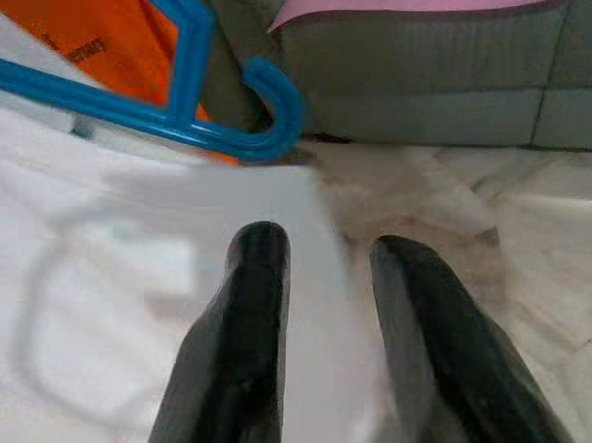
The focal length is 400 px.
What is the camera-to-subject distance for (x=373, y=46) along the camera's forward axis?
0.836m

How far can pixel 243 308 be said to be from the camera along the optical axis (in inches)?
2.53

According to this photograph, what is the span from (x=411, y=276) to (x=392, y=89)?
0.914 m

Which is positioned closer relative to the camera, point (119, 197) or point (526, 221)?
point (119, 197)

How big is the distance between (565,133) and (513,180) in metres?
0.145

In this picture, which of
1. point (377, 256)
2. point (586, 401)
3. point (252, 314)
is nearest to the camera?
point (252, 314)

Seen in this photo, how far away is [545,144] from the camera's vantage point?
0.908 metres

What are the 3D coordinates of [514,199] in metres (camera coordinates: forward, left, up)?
(0.890, -0.502, 0.051)

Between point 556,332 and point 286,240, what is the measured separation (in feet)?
2.663

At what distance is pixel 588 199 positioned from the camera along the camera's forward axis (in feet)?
2.760

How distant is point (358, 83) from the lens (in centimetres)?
92.4

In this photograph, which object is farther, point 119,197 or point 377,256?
point 119,197

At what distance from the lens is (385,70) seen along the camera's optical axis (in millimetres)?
871

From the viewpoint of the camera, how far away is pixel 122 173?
188 mm

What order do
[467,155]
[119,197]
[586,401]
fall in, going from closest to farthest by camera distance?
[119,197] → [586,401] → [467,155]

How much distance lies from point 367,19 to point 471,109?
313 mm

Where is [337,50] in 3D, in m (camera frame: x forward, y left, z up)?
(0.869, -0.091, 0.380)

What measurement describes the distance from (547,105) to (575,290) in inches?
15.39

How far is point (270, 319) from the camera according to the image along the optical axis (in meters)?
0.063

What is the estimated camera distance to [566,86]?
78.1 centimetres

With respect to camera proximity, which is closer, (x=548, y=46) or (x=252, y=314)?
(x=252, y=314)

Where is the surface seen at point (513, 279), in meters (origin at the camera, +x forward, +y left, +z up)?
(0.793, -0.446, -0.120)

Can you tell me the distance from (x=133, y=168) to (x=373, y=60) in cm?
78.9
